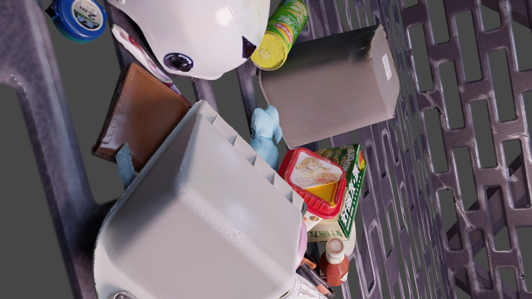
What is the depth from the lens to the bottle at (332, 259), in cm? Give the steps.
Edge pixels: (333, 237), (333, 286)
Actual size across the view ≈ 9.8 cm
Apparent size = 286 - 237 = 49 px
Focal length ≈ 380 px
Distance = focal length × actual size / apparent size = 380 × 9.8 / 49 = 76.0 cm
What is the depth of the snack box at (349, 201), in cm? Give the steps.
Edge pixels: (351, 144), (343, 240)
Actual size across the view ≈ 20.5 cm
Apparent size = √((351 - 343)² + (240 - 144)²) = 96 px
Distance = focal length × actual size / apparent size = 380 × 20.5 / 96 = 81.1 cm
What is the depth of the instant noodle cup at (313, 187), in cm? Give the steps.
Edge pixels: (299, 147), (334, 217)
Actual size across the view ≈ 13.7 cm
Apparent size = √((334 - 299)² + (217 - 147)²) = 78 px
Distance = focal length × actual size / apparent size = 380 × 13.7 / 78 = 66.7 cm
